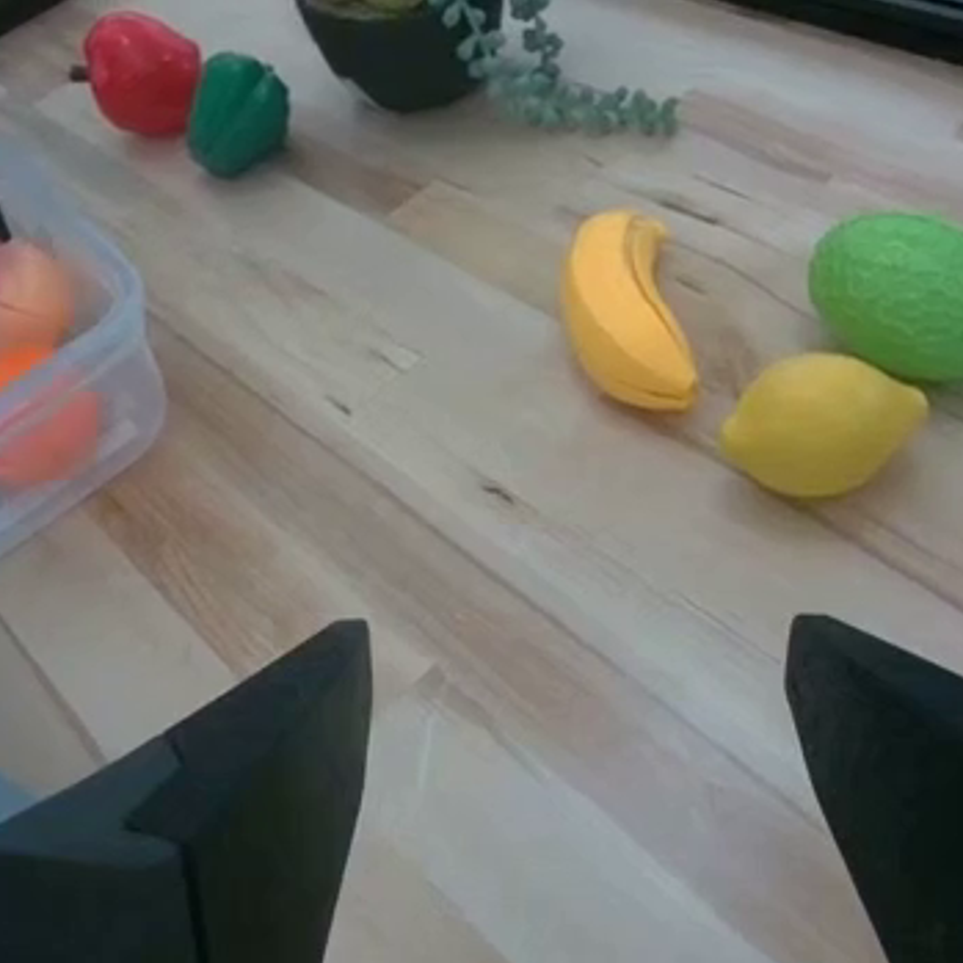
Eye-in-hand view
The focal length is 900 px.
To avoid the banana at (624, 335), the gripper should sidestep left.
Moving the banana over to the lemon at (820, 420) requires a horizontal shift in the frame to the right.
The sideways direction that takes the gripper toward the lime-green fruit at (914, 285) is right.
